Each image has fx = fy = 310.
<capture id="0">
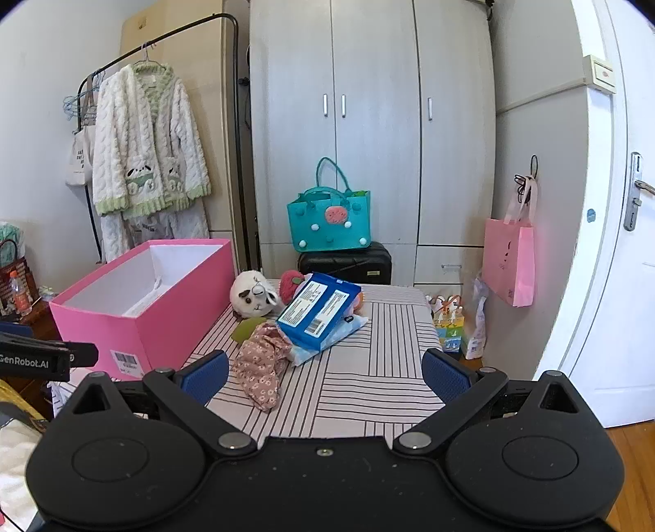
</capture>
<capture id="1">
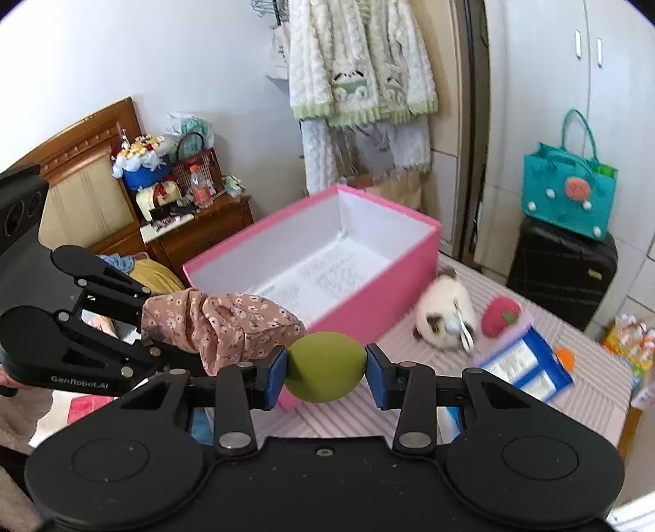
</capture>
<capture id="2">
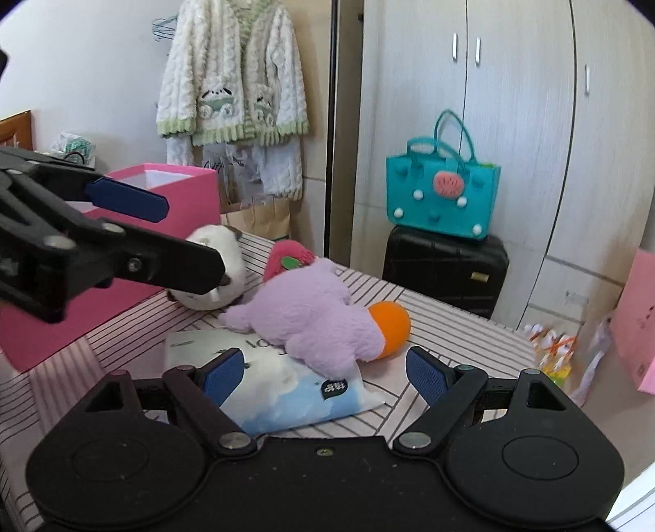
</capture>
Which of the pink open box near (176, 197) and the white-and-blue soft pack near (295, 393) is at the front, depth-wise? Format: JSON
{"answer": "white-and-blue soft pack"}
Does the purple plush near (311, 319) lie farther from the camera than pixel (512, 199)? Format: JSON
{"answer": false}
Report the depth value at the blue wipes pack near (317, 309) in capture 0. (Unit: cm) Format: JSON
{"answer_cm": 41.6}
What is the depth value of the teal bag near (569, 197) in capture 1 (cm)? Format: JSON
{"answer_cm": 59.0}
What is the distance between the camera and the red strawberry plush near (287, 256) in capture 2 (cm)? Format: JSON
{"answer_cm": 25.4}
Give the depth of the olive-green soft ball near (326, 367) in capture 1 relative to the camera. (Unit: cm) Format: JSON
{"answer_cm": 14.8}
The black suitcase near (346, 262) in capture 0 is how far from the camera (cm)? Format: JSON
{"answer_cm": 107.2}
